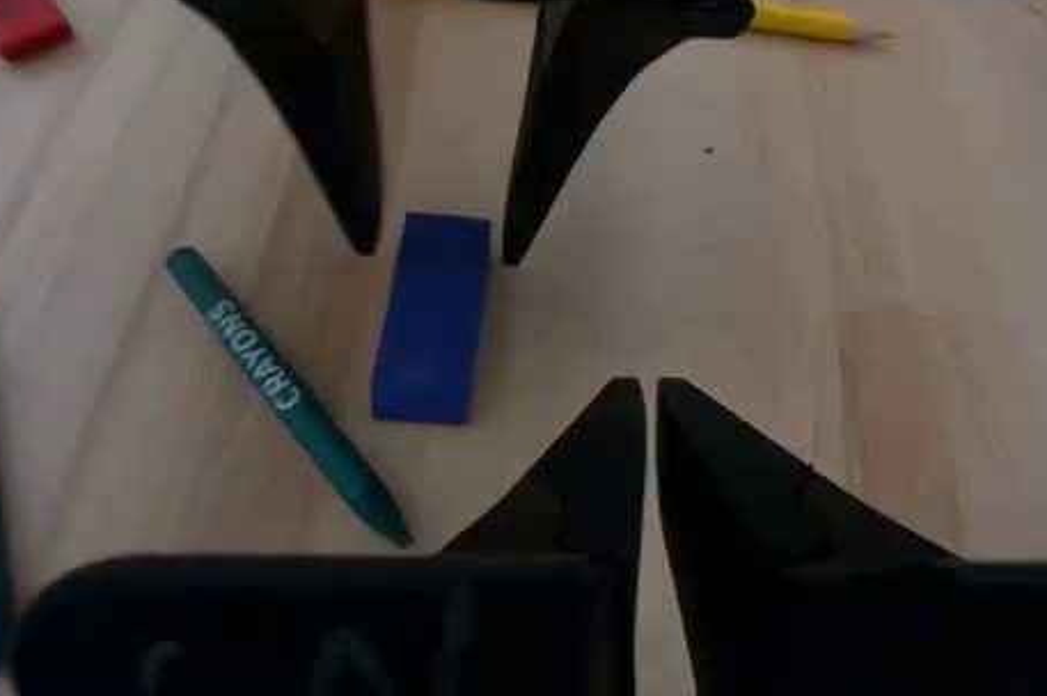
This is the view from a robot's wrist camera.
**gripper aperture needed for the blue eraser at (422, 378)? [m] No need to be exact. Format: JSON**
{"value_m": 0.02}

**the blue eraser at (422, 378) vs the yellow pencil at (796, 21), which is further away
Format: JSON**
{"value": "yellow pencil"}

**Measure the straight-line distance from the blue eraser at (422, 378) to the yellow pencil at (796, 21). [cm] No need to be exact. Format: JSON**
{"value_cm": 15}

